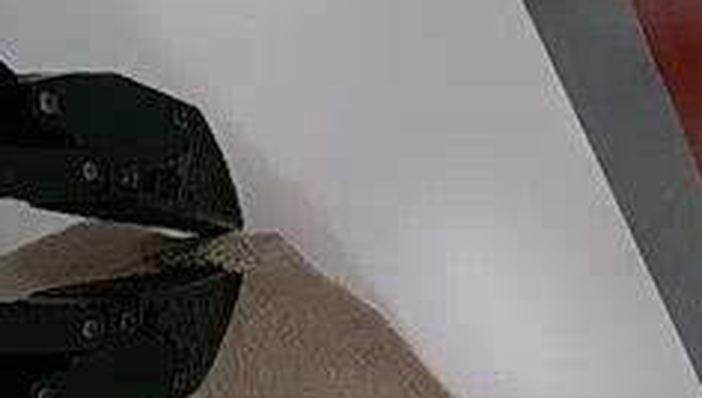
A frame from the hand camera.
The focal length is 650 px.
Where along the depth axis is point x=105, y=69, counting from the camera? Answer in cm.

25.6 centimeters

How far into the scene is point x=676, y=120, counting from the camera? Answer in cm.

208.9 centimeters

What is the distance between the camera and point x=492, y=346? Answer in cm.

34.5 centimeters

How much farther from the viewer is point x=676, y=123 than point x=295, y=117? Answer in cm.

179.0 centimeters

